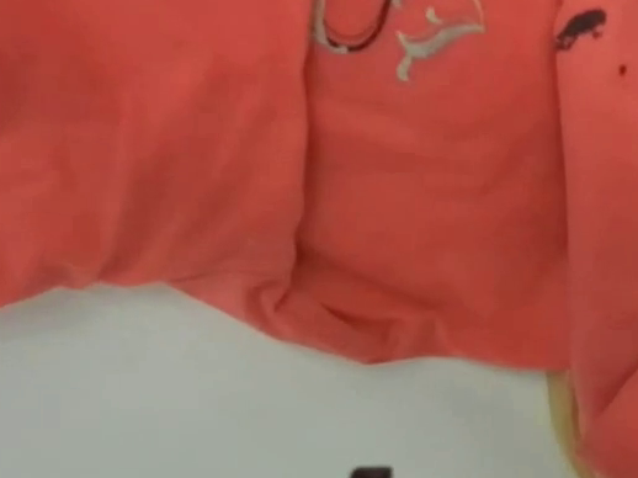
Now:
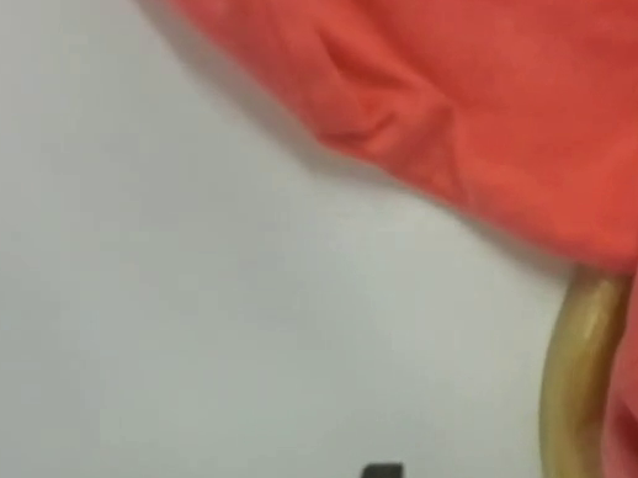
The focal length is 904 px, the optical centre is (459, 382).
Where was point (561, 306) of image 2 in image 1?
[547, 382]
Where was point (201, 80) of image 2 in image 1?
[290, 345]
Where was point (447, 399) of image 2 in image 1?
[495, 456]
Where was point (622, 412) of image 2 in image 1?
[590, 453]
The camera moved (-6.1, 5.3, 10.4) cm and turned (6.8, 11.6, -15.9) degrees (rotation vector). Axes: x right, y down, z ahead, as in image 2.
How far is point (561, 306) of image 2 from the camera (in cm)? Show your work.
Match in image 1: (547, 382)
Lens distortion: small
With the camera's turn undone = (547, 382) rotated by (-6.8, -11.6, 15.9) degrees = (347, 488)
Disparity in x = 347 - 561 = -214 px
Pixels from centre = 347 - 459 = -112 px
Depth = (focal length · move right - pixels from centre · move ahead) / disparity = (904 · (-6.1) - (-112) · 10.4) / (-214) = (-5514.4 - (-1164.8)) / (-214) = -4349.6 / (-214) = 20.3 cm
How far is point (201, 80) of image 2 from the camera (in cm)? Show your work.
Match in image 1: (290, 345)
Lens distortion: small
With the camera's turn undone = (290, 345) rotated by (-6.8, -11.6, 15.9) degrees = (96, 378)
Disparity in y = 378 - 80 = 298 px
Pixels from centre = 378 - 382 = -4 px
Depth = (focal length · move down - pixels from centre · move ahead) / disparity = (904 · 5.3 - (-4) · 10.4) / 298 = (4791.2 - (-41.6)) / 298 = 4832.8 / 298 = 16.2 cm
